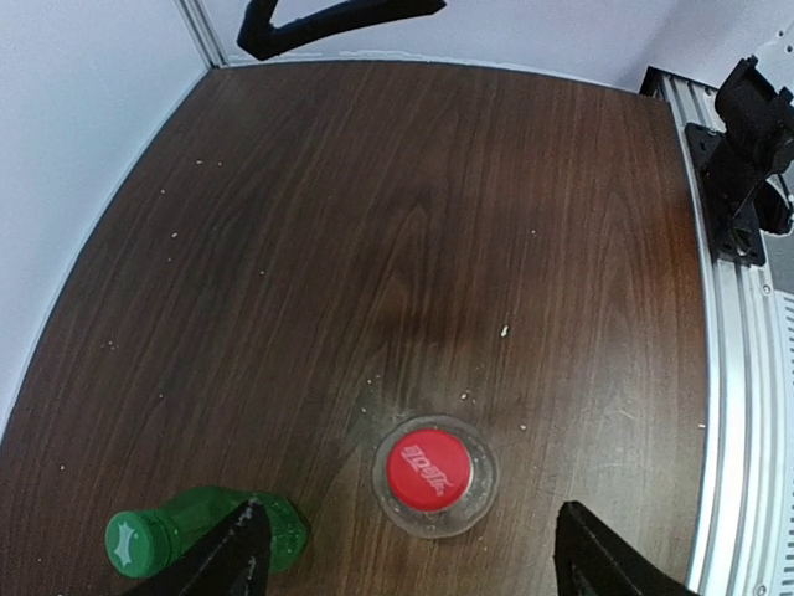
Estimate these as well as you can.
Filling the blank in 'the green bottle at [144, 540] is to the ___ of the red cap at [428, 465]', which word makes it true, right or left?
left
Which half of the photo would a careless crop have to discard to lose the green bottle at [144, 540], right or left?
left
